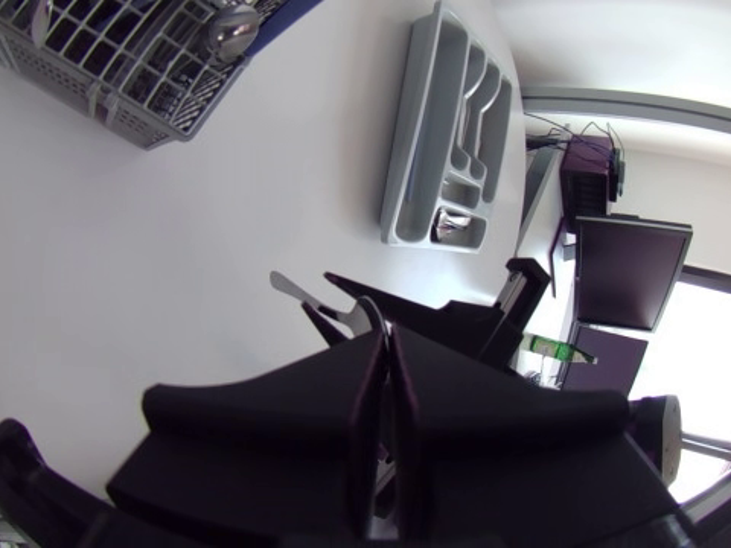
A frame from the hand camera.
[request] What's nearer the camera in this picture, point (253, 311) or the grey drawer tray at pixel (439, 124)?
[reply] point (253, 311)
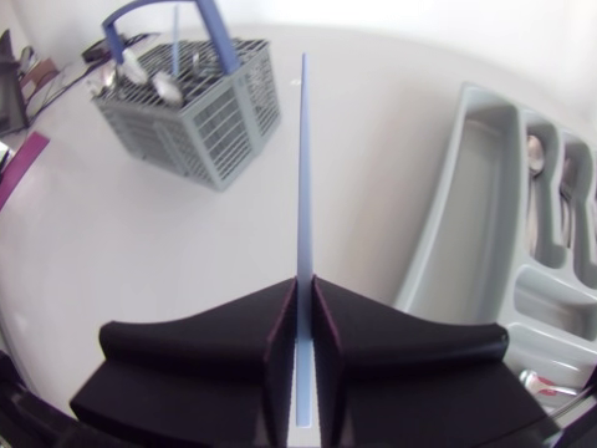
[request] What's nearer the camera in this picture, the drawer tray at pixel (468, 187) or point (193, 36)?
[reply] the drawer tray at pixel (468, 187)
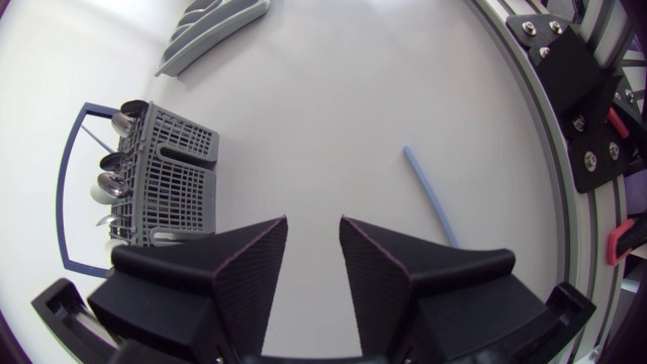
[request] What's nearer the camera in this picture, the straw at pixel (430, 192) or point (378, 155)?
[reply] the straw at pixel (430, 192)
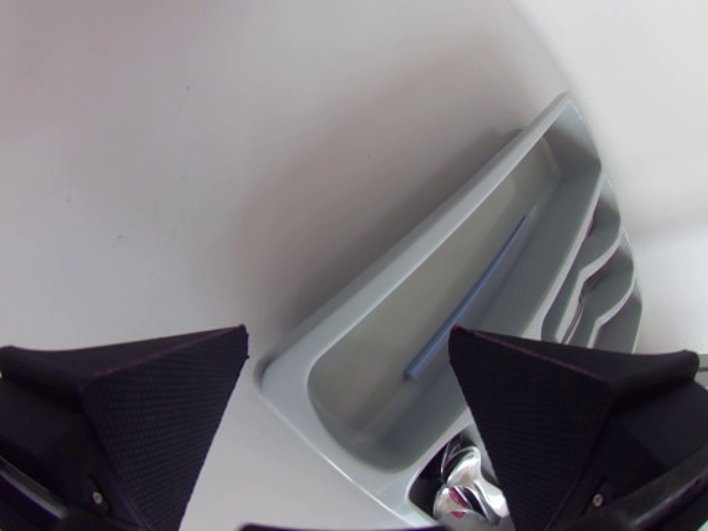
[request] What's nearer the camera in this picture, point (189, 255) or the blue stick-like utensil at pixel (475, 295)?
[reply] point (189, 255)
